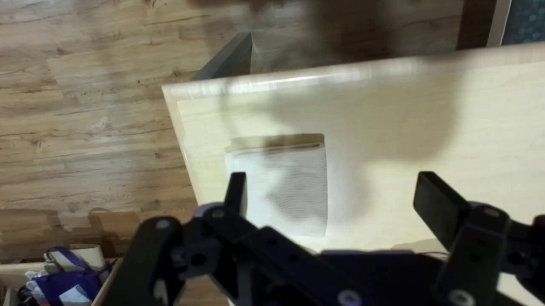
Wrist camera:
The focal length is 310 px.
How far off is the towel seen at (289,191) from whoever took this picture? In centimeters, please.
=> 61.9
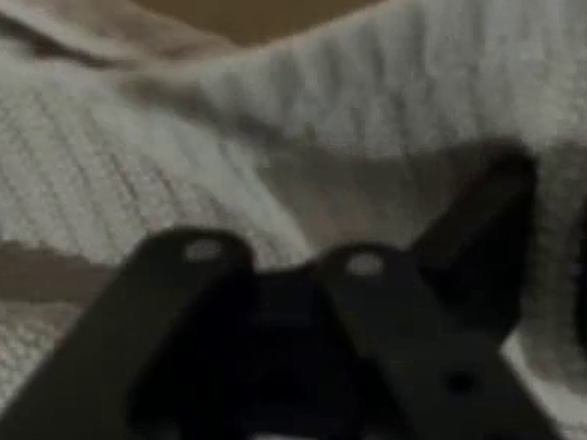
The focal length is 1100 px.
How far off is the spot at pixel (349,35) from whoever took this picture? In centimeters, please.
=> 16.0
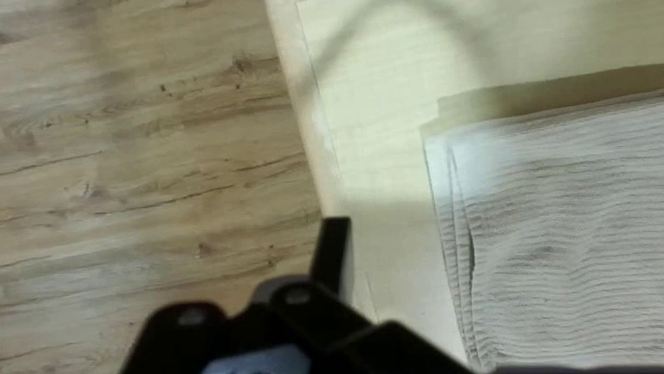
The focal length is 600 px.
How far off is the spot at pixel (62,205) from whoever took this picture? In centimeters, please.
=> 136.9
